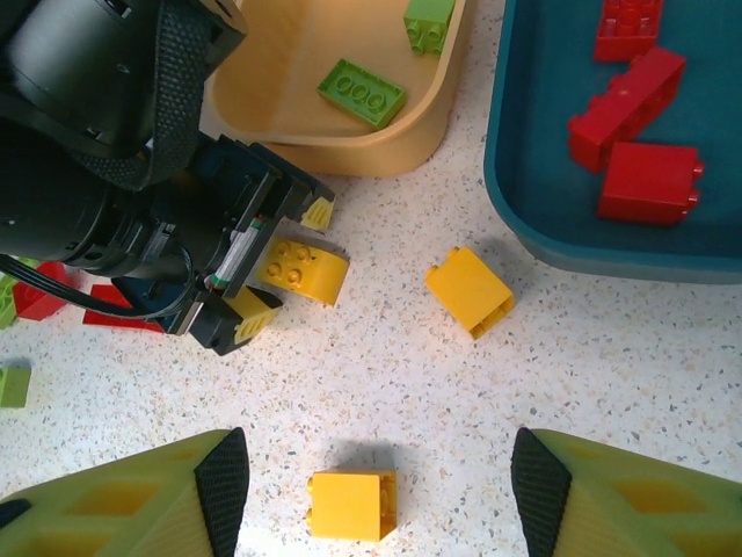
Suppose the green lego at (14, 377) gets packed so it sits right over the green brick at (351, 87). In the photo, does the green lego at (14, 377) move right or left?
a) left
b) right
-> b)
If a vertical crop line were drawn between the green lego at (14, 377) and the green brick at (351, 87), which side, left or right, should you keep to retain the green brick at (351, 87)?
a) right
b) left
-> a)
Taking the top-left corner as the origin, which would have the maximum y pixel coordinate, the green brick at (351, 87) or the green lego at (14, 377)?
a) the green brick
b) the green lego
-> b)
